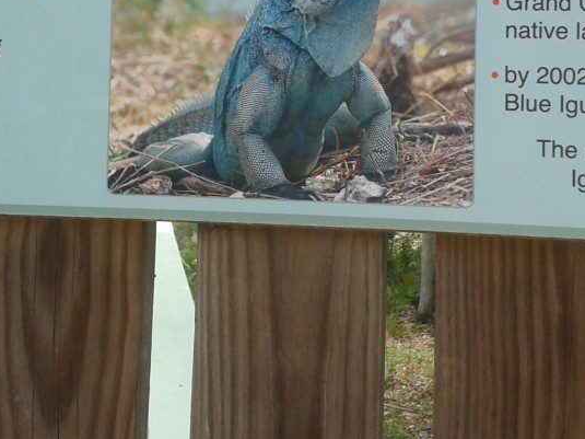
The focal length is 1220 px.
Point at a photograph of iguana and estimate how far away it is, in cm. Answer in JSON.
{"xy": [296, 47], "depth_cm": 90.8}
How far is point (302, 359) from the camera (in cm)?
90.5
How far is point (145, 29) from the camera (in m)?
0.907
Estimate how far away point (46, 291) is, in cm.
92.4
